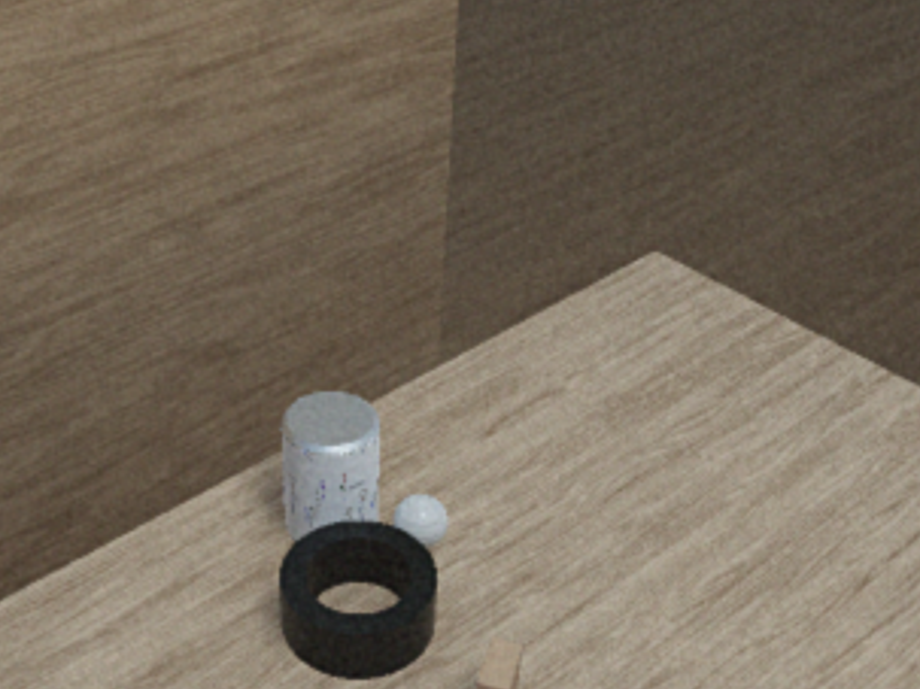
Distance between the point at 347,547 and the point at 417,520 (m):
0.062
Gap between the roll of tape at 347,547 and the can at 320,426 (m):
0.010
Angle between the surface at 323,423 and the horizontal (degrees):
0
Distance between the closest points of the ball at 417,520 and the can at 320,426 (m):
0.014
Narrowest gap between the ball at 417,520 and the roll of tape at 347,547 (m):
0.018
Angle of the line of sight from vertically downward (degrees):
54
